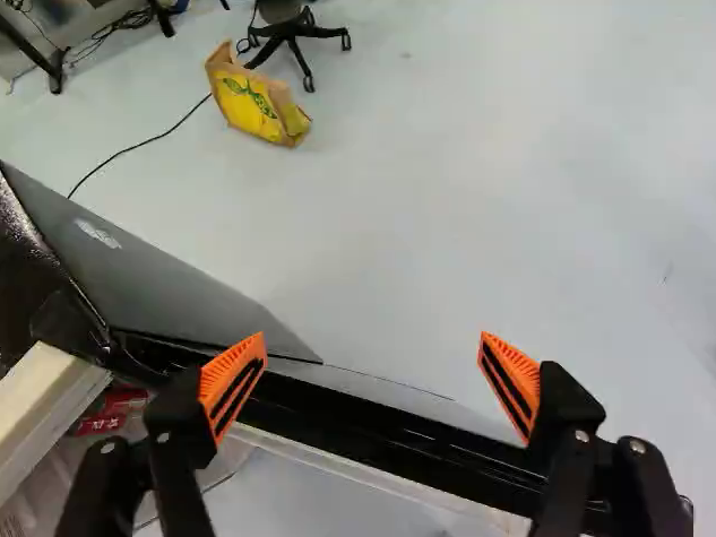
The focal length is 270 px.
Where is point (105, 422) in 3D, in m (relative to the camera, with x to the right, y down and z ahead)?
(-0.517, 0.316, 0.550)

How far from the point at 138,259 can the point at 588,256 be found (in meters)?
1.372

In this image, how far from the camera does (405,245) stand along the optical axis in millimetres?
1120

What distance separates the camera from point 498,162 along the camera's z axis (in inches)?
47.60

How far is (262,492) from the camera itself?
85.3 centimetres

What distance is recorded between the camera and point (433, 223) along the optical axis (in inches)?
44.93

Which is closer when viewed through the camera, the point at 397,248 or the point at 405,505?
the point at 405,505

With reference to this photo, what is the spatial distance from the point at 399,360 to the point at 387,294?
251 millimetres

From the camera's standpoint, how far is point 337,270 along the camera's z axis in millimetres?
1120

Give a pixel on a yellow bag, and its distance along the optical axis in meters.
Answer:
(257,104), 1.305 meters

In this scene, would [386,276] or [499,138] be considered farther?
[499,138]

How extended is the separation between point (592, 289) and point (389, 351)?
786 millimetres

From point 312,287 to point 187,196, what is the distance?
83.6 cm

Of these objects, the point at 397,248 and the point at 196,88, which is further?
the point at 196,88

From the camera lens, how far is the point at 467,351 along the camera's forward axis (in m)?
0.937

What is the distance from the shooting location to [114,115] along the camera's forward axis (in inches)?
67.37

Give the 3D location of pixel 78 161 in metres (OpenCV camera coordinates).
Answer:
(-1.600, -0.616, 1.599)

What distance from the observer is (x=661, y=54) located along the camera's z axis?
51.75 inches
